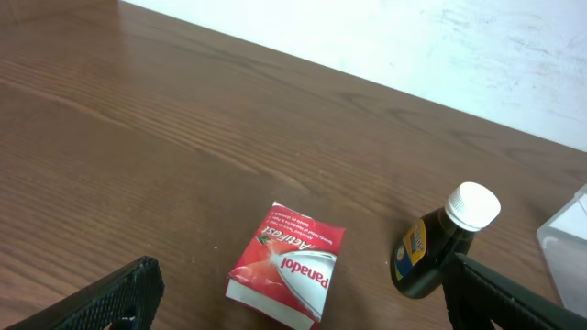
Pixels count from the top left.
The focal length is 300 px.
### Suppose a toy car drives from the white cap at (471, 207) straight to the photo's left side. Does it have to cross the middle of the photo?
yes

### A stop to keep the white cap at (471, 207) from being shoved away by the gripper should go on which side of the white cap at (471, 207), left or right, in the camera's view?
right

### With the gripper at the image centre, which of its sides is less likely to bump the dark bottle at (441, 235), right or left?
left

